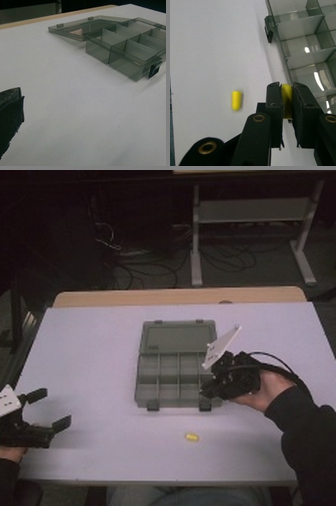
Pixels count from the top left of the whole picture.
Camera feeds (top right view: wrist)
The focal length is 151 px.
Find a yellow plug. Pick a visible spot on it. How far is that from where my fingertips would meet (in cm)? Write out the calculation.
Where the fingertips would meet: pixel (282, 91), depth ≈ 11.2 cm
Yellow plug: pixel (287, 100), depth ≈ 8.7 cm
Ahead = object depth - fingertip depth = 8.7 - 11.2 = -2.5 cm
Right of the fingertips ≈ 0.1 cm
Down from the fingertips ≈ 0.4 cm
Straight-line distance = sqrt(ahead^2 + right^2 + down^2) = sqrt((-2.5)^2 + 0.1^2 + 0.4^2) = 2.5 cm
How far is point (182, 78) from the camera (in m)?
0.214
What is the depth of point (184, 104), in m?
0.203
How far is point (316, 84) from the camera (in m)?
0.209
